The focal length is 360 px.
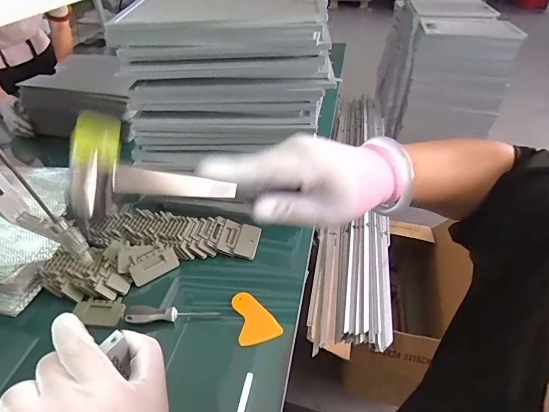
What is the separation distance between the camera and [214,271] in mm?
919

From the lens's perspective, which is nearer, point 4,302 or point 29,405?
point 29,405

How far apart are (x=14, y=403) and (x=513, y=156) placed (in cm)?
48.2

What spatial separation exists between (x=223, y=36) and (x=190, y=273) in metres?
0.587

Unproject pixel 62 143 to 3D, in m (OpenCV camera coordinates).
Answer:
(-0.652, -0.192, 1.113)

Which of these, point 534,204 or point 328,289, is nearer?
point 534,204

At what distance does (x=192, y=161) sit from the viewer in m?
0.710

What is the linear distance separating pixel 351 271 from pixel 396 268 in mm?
592

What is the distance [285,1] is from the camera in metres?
0.612

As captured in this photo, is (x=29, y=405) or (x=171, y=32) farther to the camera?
(x=171, y=32)

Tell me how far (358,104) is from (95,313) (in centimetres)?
138.3

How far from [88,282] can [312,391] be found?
811 millimetres

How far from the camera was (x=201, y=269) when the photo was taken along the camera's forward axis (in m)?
0.922

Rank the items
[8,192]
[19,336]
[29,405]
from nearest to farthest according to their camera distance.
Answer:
[29,405]
[8,192]
[19,336]

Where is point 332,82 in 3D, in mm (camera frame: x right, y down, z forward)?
(98, -209, 609)

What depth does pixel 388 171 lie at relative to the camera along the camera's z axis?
31.3 cm

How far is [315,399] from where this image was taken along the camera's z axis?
1.163 meters

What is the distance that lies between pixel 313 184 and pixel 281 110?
388 millimetres

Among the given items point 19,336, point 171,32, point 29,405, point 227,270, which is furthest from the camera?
point 227,270

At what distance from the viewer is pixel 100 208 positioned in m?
0.222

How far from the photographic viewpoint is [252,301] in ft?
2.065

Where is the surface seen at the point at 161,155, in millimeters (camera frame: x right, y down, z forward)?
(-220, -99, 705)

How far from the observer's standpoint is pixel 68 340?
0.242 m
